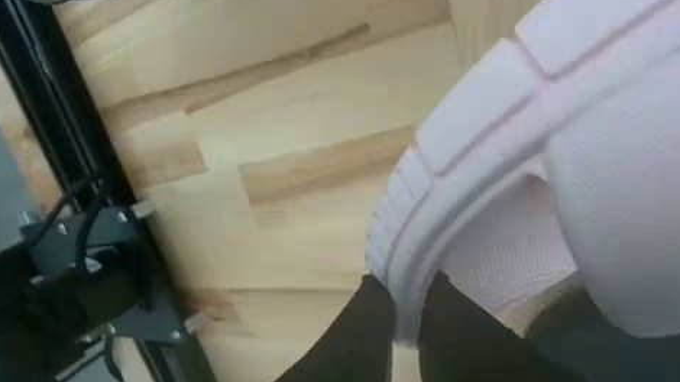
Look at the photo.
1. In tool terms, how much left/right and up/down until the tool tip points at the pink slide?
Right 1.1 inches, then up 1.5 inches.
